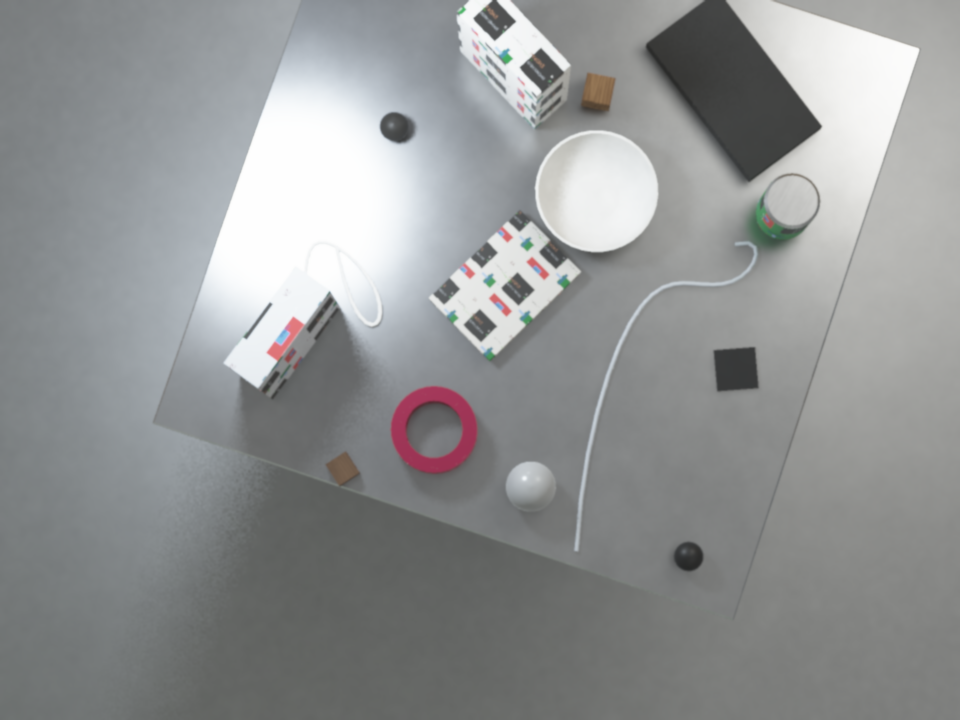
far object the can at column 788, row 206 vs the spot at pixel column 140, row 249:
The spot at pixel column 140, row 249
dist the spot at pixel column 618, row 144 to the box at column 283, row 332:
1.8 ft
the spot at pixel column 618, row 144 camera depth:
10.4 ft
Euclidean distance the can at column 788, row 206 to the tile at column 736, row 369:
0.8 ft
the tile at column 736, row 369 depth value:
10.4 ft
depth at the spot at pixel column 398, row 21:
10.5 ft
